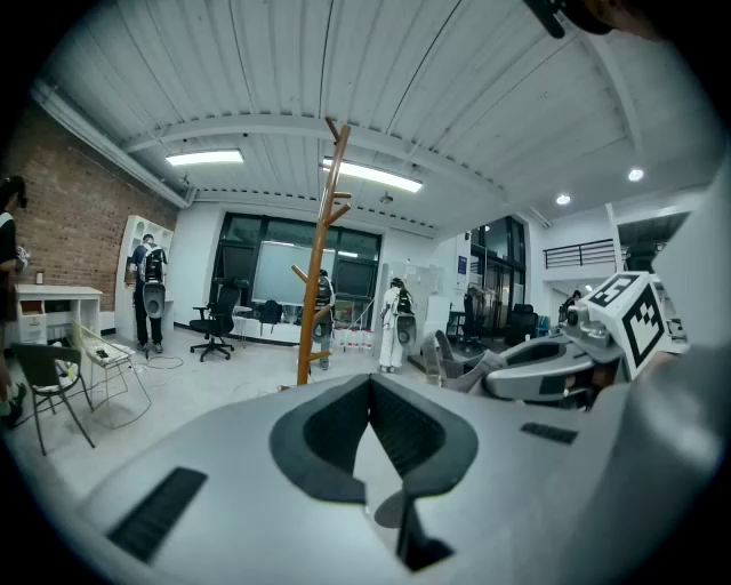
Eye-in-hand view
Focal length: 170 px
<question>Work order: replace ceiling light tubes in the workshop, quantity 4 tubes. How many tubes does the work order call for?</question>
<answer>The work order calls for 4 tubes.</answer>
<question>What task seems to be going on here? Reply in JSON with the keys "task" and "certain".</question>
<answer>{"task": "people wearing backpack-like gear working around a room, with a gripper held near a wooden coat rack", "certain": false}</answer>
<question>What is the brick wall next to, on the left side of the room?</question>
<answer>The brick wall is next to a tall white shelf unit that a person is standing in front of.</answer>
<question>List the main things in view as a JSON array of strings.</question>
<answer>["wooden coat rack", "grey gripper with black pads", "black-and-white marker tags", "people wearing backpacks", "office chairs", "brick wall", "white shelf unit", "windows", "ceiling lights"]</answer>
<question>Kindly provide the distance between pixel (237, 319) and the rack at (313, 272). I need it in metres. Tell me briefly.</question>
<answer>It's about 3.07 metres.</answer>
